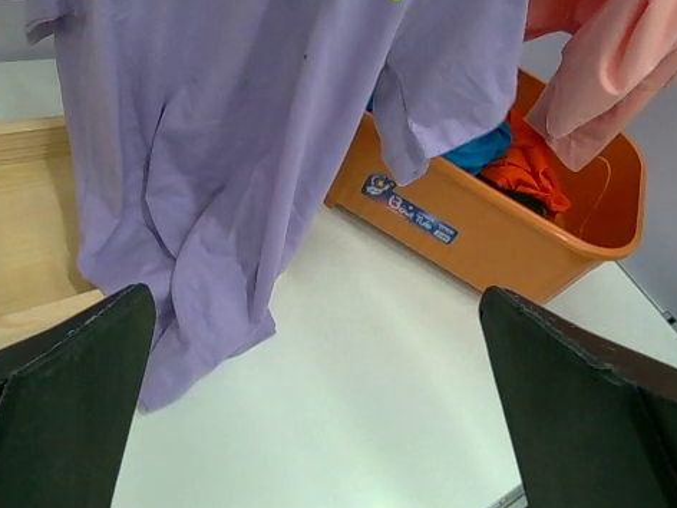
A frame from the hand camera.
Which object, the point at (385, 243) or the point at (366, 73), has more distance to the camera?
The point at (385, 243)
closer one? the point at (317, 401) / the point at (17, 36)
The point at (317, 401)
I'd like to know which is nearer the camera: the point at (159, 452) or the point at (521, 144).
The point at (159, 452)
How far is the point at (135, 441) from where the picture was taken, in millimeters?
479 mm
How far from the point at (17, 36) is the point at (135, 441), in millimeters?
515 mm
